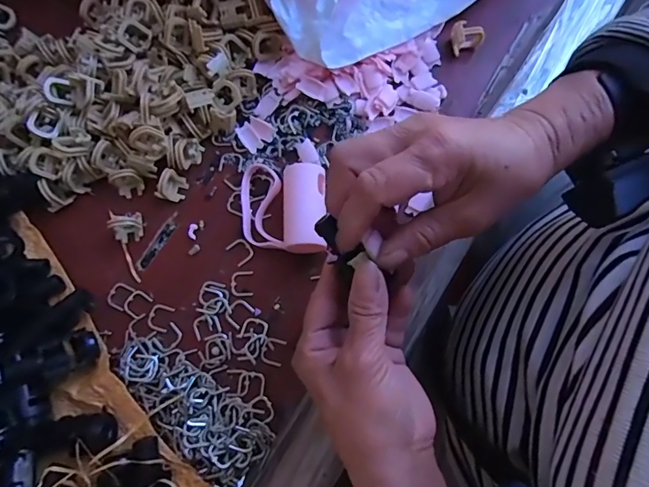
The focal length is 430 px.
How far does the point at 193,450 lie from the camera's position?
291 mm

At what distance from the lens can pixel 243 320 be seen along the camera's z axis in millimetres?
319

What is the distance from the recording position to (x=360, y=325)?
21.7 centimetres

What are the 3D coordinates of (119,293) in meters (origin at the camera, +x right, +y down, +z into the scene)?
(-0.155, 0.038, 0.327)

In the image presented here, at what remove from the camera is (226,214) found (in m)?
0.338

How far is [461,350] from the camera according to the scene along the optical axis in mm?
339

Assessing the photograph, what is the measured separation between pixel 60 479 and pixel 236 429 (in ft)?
0.337

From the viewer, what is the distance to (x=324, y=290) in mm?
246

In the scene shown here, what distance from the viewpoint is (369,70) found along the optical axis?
347 millimetres

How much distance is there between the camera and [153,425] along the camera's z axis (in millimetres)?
294

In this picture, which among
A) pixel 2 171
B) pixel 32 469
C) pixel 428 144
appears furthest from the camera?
pixel 2 171

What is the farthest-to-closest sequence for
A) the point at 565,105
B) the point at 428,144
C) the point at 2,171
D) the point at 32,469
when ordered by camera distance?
the point at 2,171 > the point at 32,469 > the point at 565,105 > the point at 428,144

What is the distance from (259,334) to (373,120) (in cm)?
18.9

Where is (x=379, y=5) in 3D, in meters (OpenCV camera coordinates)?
(0.045, -0.195, 0.354)

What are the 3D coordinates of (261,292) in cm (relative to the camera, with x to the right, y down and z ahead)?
(-4.7, 3.7, 32.5)

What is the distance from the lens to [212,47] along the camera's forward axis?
0.340 metres

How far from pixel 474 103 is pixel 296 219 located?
0.576 ft

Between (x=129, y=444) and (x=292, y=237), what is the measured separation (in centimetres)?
18.0

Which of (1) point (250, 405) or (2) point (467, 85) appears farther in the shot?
(2) point (467, 85)

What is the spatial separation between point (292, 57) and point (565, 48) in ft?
0.716

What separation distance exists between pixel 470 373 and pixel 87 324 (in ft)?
0.925

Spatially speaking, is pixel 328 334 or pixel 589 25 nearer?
pixel 328 334
